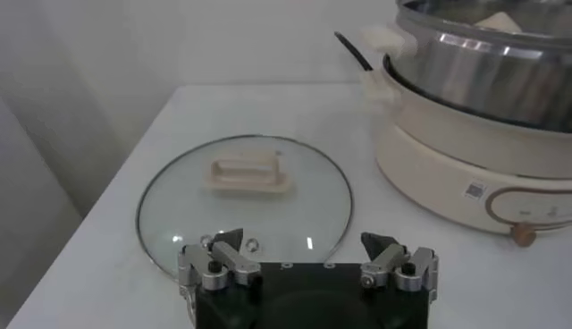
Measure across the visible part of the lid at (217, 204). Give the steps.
Physical size ~ 28.2 cm
Opposite edges: (138, 213), (350, 191)
Size in the image = sqrt((350 - 138)**2 + (213 - 191)**2) = 213 px
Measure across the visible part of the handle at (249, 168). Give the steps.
Physical size ~ 5.1 cm
Opposite edges: (248, 190), (250, 151)
Size in the image = sqrt((250 - 248)**2 + (190 - 151)**2) = 39 px
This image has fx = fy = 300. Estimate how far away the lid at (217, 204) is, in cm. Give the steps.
Distance from the camera = focal length * physical size / size in the image = 300 * 28.2 / 213 = 39.7 cm
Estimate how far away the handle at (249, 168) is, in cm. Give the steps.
Distance from the camera = focal length * physical size / size in the image = 300 * 5.1 / 39 = 39.2 cm
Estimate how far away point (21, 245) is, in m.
0.605
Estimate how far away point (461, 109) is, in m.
0.278
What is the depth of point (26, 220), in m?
0.617
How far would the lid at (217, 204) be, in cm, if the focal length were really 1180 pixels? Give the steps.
Distance from the camera = focal length * physical size / size in the image = 1180 * 28.2 / 213 = 156.2 cm
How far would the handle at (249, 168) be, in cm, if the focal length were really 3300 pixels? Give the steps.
Distance from the camera = focal length * physical size / size in the image = 3300 * 5.1 / 39 = 431.5 cm
